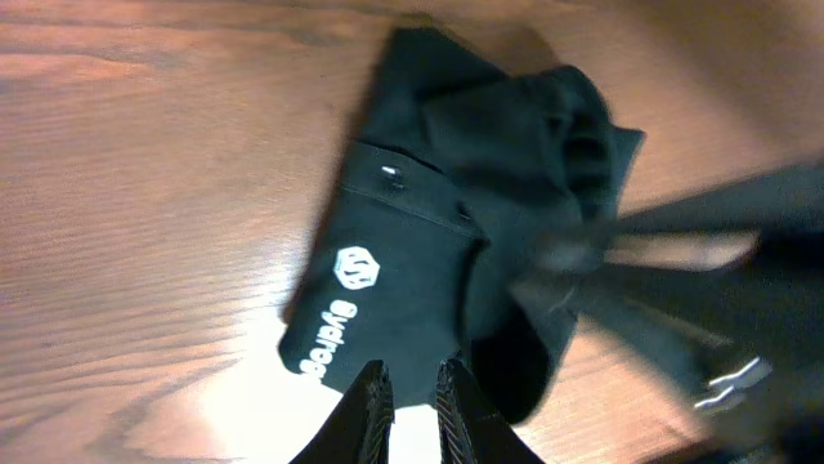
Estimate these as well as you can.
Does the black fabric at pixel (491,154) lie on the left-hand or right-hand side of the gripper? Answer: right
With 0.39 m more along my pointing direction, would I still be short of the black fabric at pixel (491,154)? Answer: no
